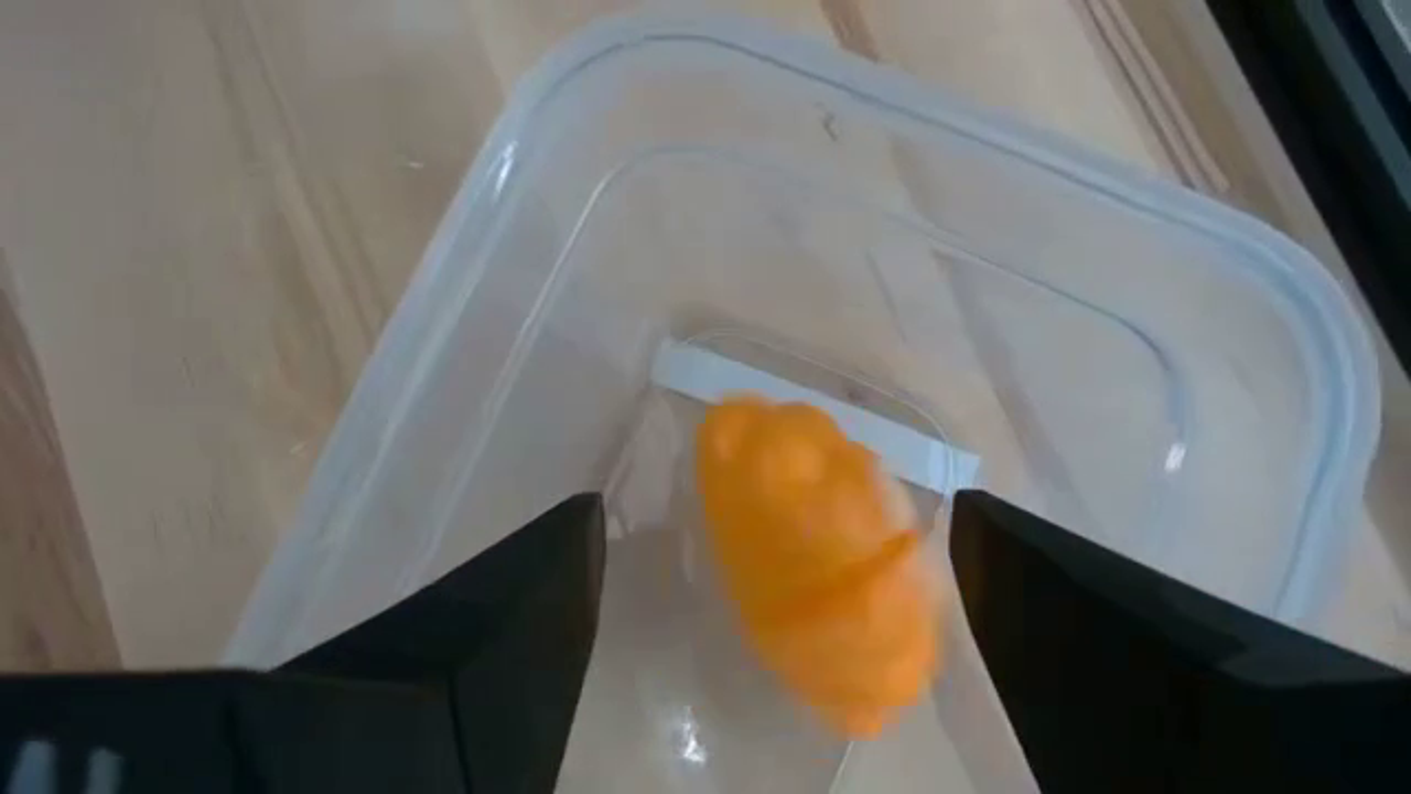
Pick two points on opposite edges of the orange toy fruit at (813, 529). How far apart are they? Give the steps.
Actual size ≈ 6.7 cm
Endpoints: (769, 402), (881, 727)
Apparent size = √((881 - 769)² + (727 - 402)²) = 344 px
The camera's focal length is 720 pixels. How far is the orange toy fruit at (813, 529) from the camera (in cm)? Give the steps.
Depth = focal length · actual size / apparent size = 720 · 6.7 / 344 = 14.0 cm
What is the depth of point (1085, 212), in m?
0.18
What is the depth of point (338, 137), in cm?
18.5
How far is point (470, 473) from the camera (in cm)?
17.5
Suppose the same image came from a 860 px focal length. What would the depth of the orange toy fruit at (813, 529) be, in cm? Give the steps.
Depth = focal length · actual size / apparent size = 860 · 6.7 / 344 = 16.8 cm
